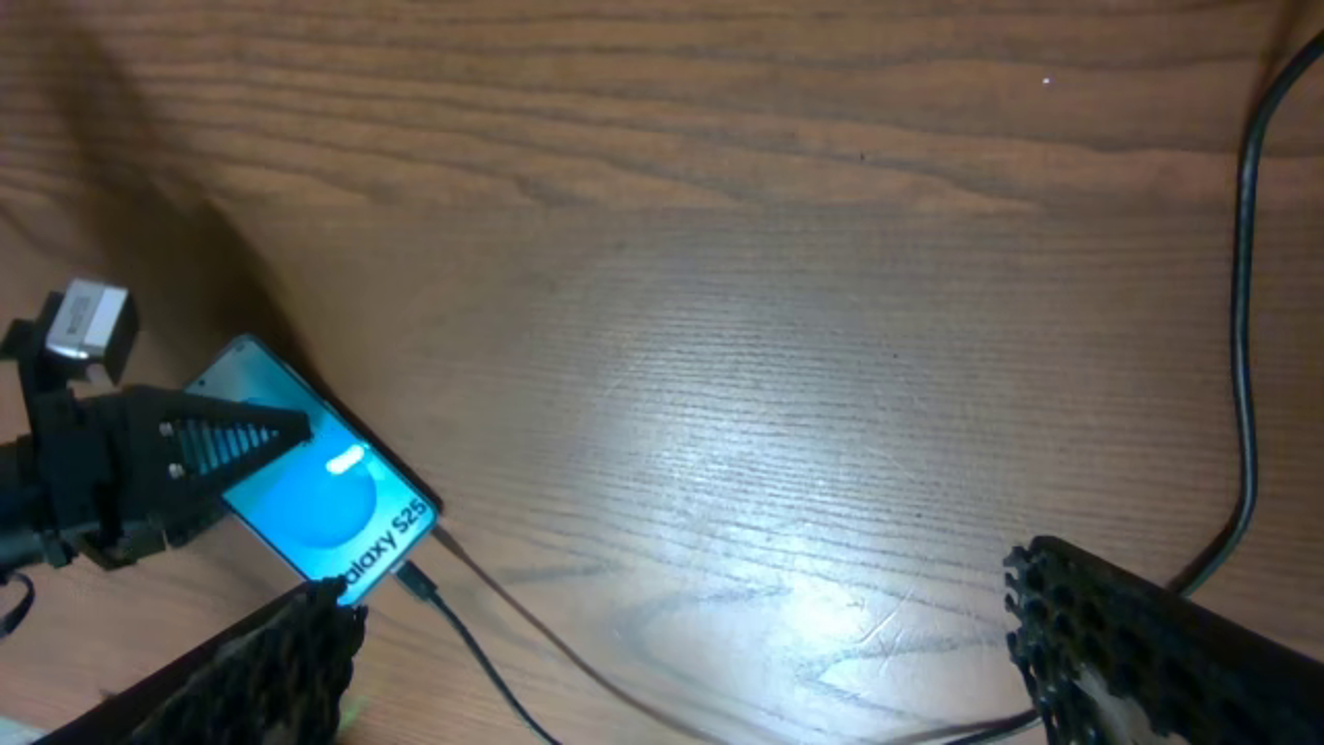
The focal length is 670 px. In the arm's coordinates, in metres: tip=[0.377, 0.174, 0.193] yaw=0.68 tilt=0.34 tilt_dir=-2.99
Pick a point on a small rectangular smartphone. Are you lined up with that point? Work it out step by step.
Small rectangular smartphone: at (334, 505)
Where the gripper would land: (800, 336)
Error right in the picture ≈ -0.234 m
Error up in the picture ≈ -0.103 m
Picture right, in the arm's axes = (cos(yaw), sin(yaw)) = (cos(0.68), sin(0.68)) = (0.778, 0.629)
Picture up, in the arm's axes = (-sin(yaw), cos(yaw)) = (-0.629, 0.778)
Move = error right * picture right + error up * picture up = -0.234 * (0.778, 0.629) + (-0.103) * (-0.629, 0.778) = (-0.117, -0.227) m
Target = tip + move = (0.377, 0.174) + (-0.117, -0.227) = (0.260, -0.053) m
Distance to move = sqrt((-0.117)^2 + (-0.227)^2) = 0.255 m
Lined up (within 0.02 m)? 0.255 >= 0.02, so no
